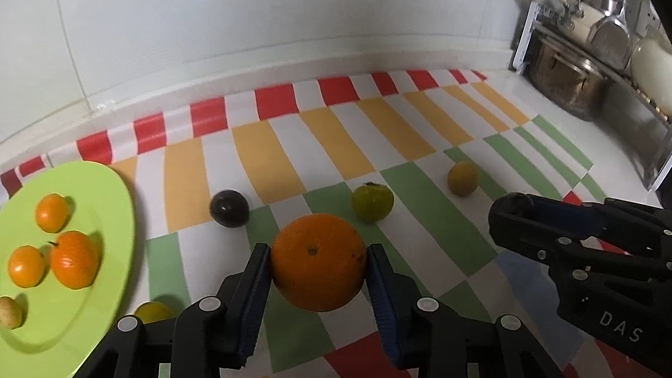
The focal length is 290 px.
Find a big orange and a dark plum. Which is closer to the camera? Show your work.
Big orange: pixel (319, 267), depth ≈ 10.3 cm
Dark plum: pixel (229, 207), depth ≈ 18.3 cm
Depths: 10.3 < 18.3
Answer: big orange
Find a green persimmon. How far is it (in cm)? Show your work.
Location: (371, 204)
Edges: (355, 213), (391, 189)
Apparent span = √((391 - 355)² + (213 - 189)²) = 43 px
Physical span ≈ 3.0 cm
Distance from the camera = focal length × physical span / apparent span = 290 × 3.0 / 43 = 20.2 cm
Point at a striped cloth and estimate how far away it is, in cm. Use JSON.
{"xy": [275, 160], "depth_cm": 24.5}
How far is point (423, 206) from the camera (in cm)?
21.4
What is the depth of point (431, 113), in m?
0.315
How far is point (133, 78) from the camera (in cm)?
23.6
